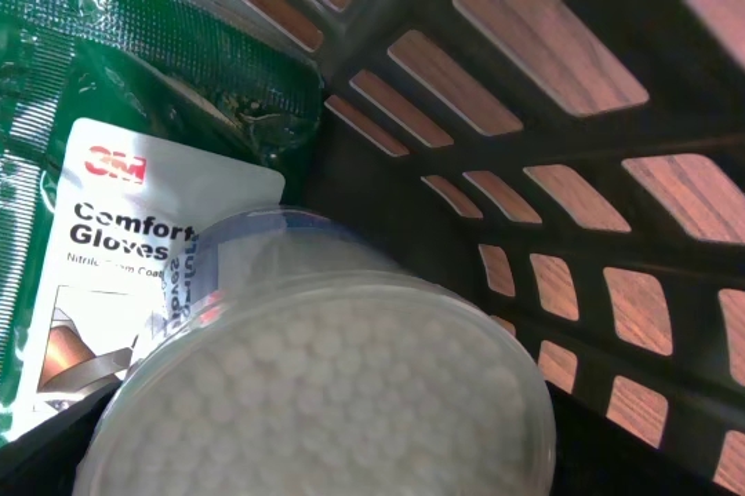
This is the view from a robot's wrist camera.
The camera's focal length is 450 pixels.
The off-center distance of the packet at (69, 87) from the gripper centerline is 0.067 m left.
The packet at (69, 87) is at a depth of 0.118 m.
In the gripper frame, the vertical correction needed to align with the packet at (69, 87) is 0.059 m up.
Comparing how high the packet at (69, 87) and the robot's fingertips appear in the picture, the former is higher.
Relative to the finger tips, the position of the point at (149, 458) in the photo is lower.
